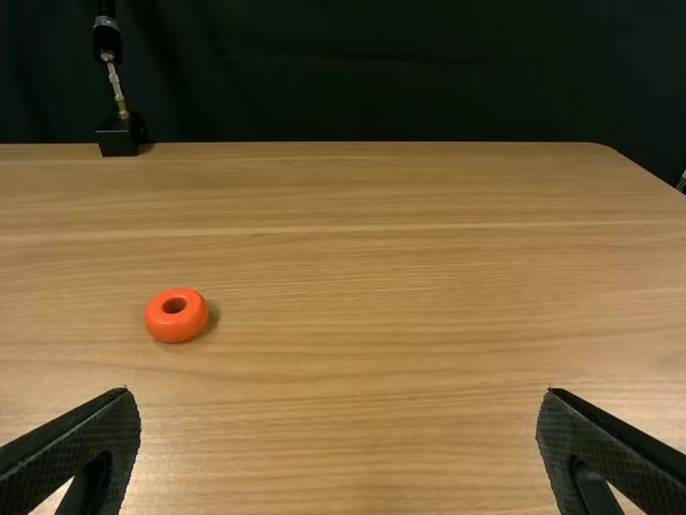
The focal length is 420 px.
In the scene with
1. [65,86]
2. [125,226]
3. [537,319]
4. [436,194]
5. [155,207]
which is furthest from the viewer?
[65,86]

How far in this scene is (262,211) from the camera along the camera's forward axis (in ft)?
1.453

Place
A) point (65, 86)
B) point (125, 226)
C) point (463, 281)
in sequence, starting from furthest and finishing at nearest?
point (65, 86) > point (125, 226) > point (463, 281)

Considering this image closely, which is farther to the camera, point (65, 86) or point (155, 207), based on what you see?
point (65, 86)

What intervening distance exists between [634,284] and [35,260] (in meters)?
0.529

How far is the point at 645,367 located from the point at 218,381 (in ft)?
0.967

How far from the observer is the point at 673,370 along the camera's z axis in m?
0.287

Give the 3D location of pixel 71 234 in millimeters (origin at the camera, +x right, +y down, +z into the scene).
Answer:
(-256, -24, 399)

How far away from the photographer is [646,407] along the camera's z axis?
0.263m

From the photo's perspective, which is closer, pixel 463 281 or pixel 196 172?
pixel 463 281

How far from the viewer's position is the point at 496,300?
340 mm

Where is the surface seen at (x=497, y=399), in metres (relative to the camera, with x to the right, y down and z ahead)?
(0.103, 0.090, 0.265)

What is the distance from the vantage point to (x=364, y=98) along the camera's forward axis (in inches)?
26.53

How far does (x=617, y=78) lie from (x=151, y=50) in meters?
0.735

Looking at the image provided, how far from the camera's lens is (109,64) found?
526 millimetres

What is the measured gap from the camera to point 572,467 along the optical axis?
0.081 metres

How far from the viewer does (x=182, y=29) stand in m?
0.616

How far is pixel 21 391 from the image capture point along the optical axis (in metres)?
0.260

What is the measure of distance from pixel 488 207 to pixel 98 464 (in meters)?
0.451

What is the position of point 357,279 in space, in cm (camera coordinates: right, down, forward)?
(1.8, 1.7, 35.8)

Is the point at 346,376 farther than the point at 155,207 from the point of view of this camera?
No

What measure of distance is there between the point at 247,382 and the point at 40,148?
0.507 meters

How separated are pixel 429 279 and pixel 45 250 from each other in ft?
1.145
